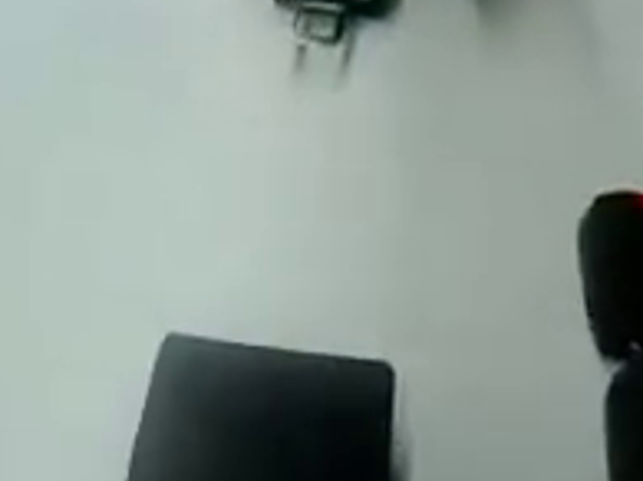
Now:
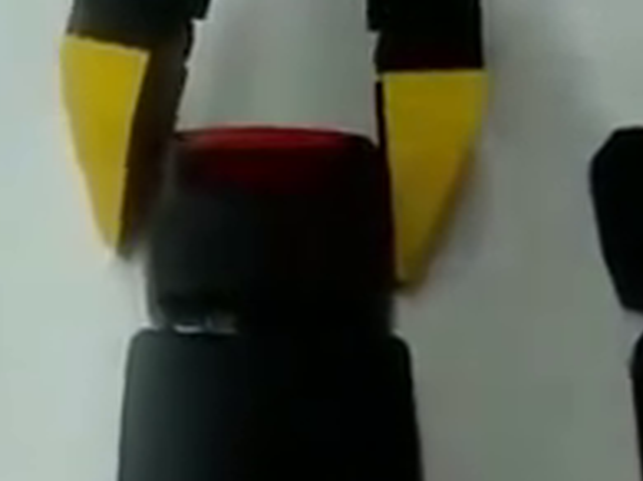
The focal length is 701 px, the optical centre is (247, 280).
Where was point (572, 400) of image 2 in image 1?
[550, 436]
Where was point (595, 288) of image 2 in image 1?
[576, 336]
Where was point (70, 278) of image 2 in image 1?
[121, 301]
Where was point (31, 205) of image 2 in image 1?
[82, 246]
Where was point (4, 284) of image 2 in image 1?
[54, 310]
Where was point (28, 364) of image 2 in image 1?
[69, 377]
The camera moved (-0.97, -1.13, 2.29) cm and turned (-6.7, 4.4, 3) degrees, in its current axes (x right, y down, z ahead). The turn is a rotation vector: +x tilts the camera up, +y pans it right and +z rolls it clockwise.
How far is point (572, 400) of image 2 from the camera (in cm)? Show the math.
Same point in image 1: (550, 436)
Lens distortion: too large to triangulate
Depth by eye ≈ 14.7 cm
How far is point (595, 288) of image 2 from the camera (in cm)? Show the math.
Same point in image 1: (576, 336)
Lens distortion: too large to triangulate
Depth by eye ≈ 16.2 cm
